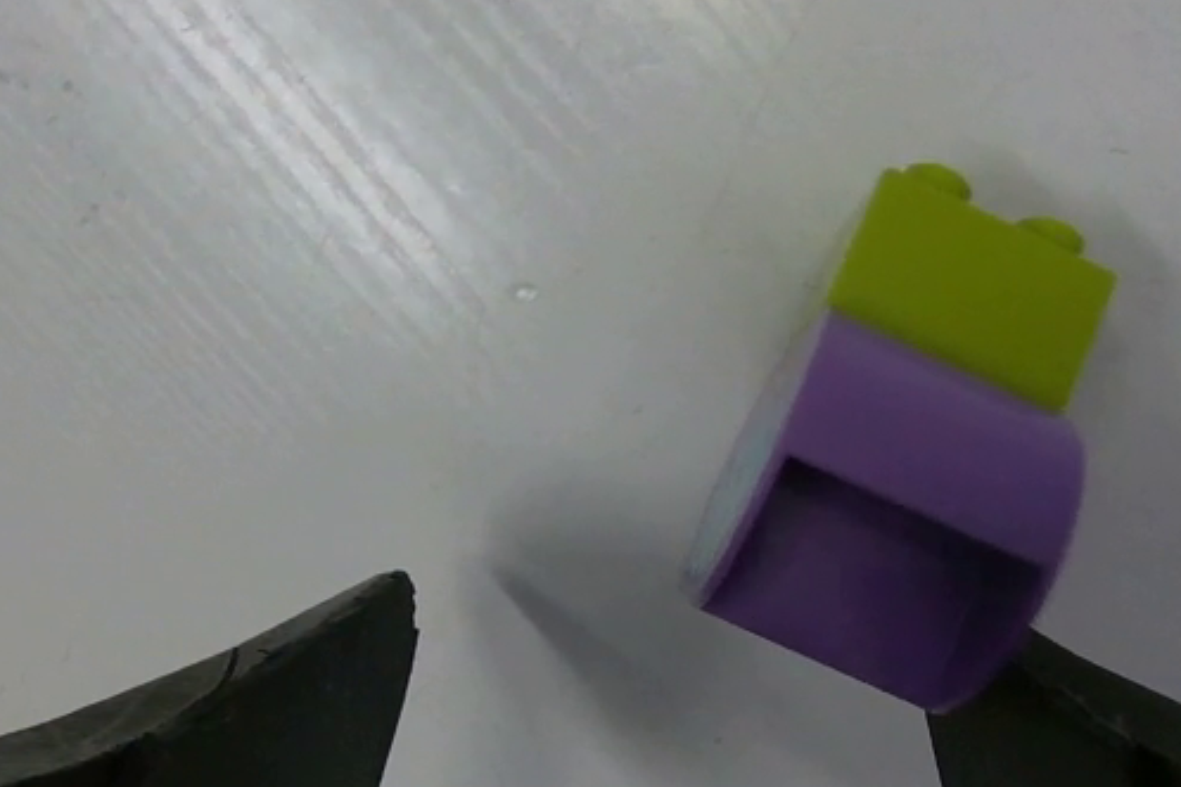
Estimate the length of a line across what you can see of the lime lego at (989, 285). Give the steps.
Actual size: about 3.1 cm
Opposite edges: (860, 224), (1093, 335)
Apparent size = sqrt((1093 - 860)^2 + (335 - 224)^2) = 258 px
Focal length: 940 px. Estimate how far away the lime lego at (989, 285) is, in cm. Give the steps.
Depth = focal length * actual size / apparent size = 940 * 3.1 / 258 = 11.3 cm
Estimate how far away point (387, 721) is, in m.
0.14
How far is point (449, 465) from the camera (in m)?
0.16
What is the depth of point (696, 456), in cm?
15.5
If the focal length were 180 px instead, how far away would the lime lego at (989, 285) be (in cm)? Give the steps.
Depth = focal length * actual size / apparent size = 180 * 3.1 / 258 = 2.2 cm
